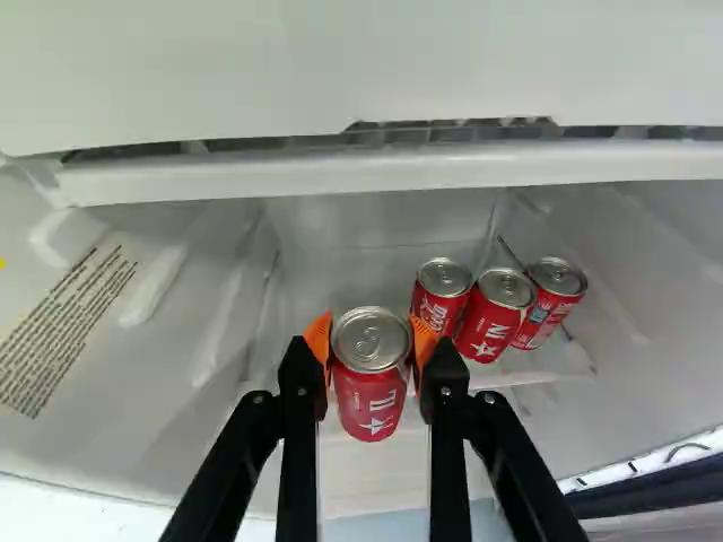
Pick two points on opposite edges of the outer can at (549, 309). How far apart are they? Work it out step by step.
Physical span ≈ 9.5 cm
Opposite edges: (543, 342), (560, 258)
Span in the image = √((560 − 543)² + (342 − 258)²) = 86 px
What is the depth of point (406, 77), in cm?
9.0
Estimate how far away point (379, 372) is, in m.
0.16
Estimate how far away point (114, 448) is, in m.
0.14
